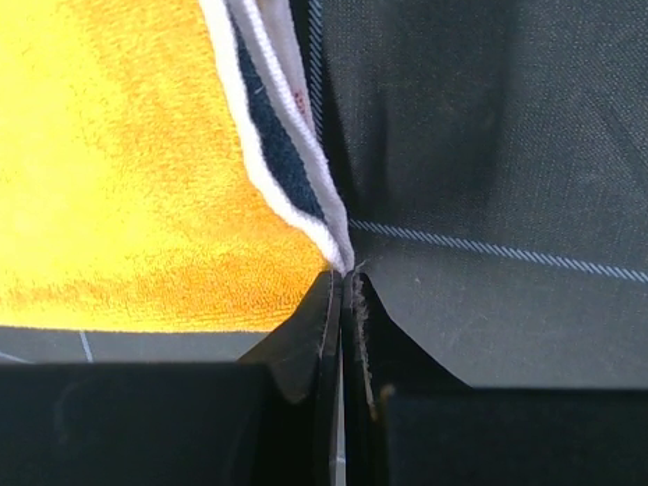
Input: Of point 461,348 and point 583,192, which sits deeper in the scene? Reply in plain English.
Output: Point 461,348, by depth.
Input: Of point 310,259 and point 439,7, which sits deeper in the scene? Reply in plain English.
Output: Point 310,259, by depth.
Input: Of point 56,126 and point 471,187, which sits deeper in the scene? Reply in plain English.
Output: Point 56,126, by depth.
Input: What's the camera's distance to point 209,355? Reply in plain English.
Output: Roughly 0.214 m.
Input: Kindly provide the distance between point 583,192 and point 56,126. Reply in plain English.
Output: Around 0.149 m.
